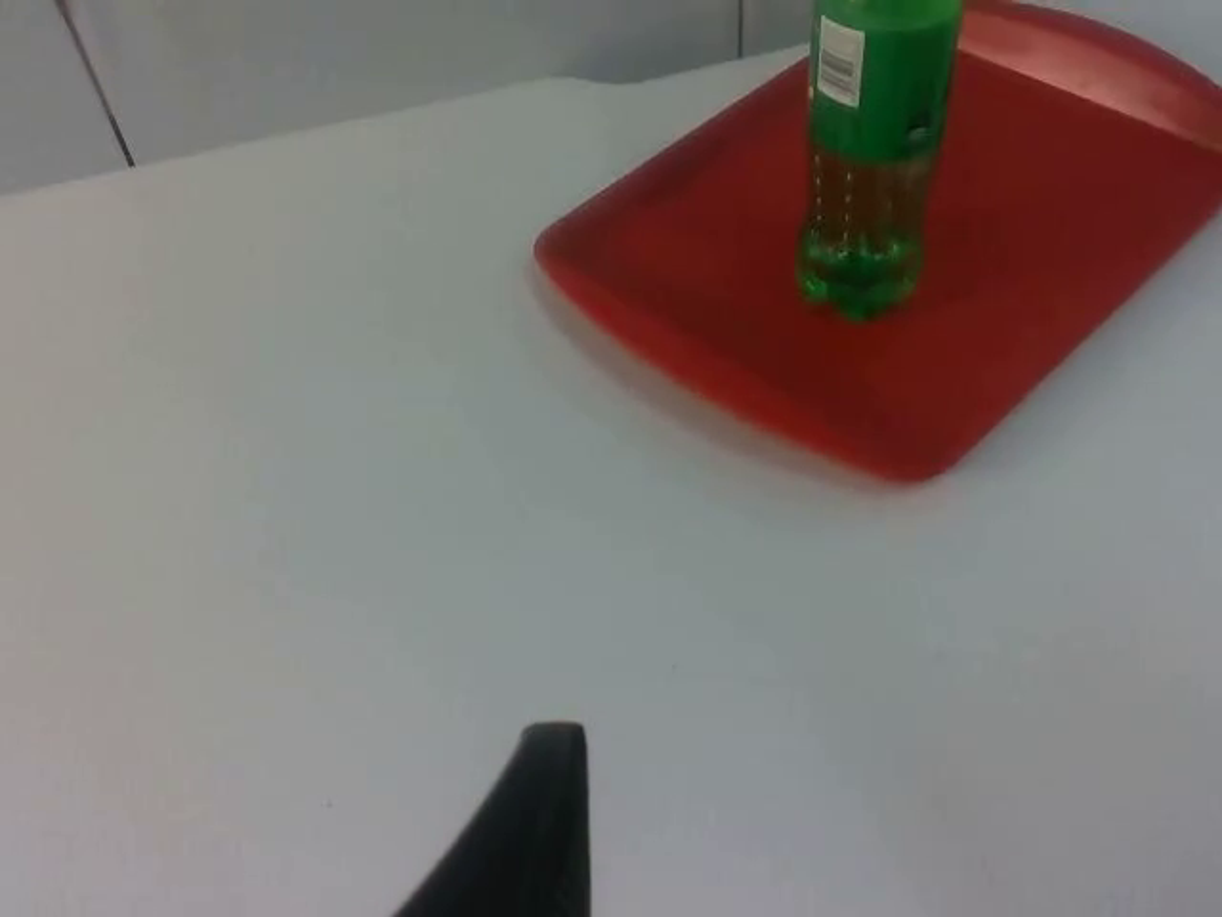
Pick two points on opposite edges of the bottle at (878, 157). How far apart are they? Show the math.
True size ≈ 5.5 cm
Endpoints: (811, 153), (934, 161)
Size in the image = √((934 − 811)² + (161 − 153)²) = 123 px
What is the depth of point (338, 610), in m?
0.49
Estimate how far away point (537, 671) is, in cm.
46.7
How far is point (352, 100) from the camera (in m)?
0.73
